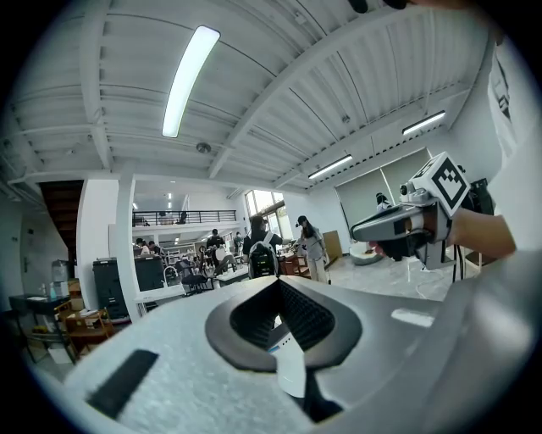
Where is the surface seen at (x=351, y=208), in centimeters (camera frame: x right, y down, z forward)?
(277.3, -24.1, 423.4)

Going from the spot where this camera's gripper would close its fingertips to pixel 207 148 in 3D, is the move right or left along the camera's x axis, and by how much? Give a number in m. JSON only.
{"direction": "left", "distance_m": 0.877}

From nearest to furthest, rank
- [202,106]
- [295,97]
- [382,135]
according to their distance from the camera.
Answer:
[202,106] → [295,97] → [382,135]

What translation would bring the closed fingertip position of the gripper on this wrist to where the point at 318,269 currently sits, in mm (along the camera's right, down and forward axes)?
(808, 996, 2151)

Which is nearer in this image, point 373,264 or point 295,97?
point 295,97

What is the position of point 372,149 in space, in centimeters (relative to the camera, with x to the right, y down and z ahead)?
(269.5, -181.1, 283.6)

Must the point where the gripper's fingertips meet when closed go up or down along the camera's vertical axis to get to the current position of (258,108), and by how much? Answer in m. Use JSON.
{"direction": "up", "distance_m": 1.314}

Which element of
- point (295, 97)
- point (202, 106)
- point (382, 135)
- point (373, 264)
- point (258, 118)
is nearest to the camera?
point (202, 106)

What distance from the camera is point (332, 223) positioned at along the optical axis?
4612 millimetres

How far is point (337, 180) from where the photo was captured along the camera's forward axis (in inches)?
169.34

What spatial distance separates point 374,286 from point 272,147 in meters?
3.172

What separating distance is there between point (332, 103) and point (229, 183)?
7.935 feet

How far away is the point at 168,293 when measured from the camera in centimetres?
126.1

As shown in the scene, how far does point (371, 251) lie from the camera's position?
9.873 ft

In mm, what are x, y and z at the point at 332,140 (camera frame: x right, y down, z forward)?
(1196, -1555, 2331)

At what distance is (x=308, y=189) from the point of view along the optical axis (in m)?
5.098

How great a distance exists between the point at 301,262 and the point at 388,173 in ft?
12.888

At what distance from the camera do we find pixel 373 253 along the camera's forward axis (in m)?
2.829

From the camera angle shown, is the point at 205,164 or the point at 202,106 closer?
the point at 202,106

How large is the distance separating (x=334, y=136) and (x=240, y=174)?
88.02 inches

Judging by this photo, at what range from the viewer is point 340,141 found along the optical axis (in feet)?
7.681

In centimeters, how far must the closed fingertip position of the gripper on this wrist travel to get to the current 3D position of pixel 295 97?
199.6

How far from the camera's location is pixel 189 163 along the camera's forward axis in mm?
2040

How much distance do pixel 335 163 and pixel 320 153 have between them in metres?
0.419

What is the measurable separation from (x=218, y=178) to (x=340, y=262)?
422.0 centimetres

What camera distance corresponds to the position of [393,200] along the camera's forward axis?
10.698ft

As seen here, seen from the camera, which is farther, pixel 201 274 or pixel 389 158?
pixel 389 158
